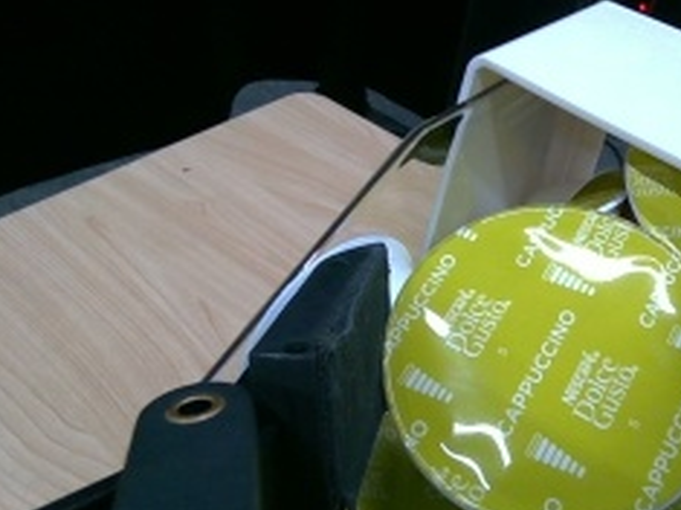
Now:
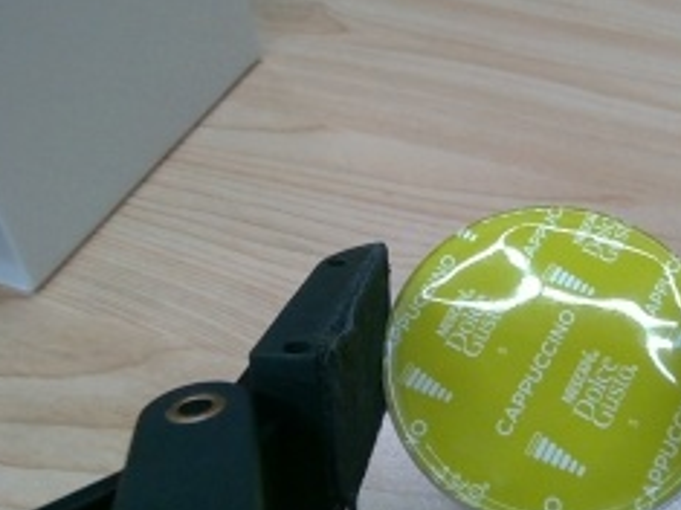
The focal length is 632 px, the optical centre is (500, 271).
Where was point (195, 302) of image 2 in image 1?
out of view
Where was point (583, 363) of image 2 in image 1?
moved
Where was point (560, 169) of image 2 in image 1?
out of view
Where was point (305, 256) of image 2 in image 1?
out of view
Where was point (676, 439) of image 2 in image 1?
moved
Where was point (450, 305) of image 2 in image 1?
moved
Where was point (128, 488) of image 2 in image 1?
on the gripper
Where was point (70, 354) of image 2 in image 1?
out of view
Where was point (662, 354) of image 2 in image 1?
moved
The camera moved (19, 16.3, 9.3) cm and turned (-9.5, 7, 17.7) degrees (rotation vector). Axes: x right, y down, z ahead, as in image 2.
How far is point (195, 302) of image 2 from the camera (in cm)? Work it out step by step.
In image 1: out of view, so can't triangulate
Depth: about 18.1 cm
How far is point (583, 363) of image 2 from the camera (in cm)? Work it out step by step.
In image 1: it moved, so can't triangulate
Depth: about 9.2 cm
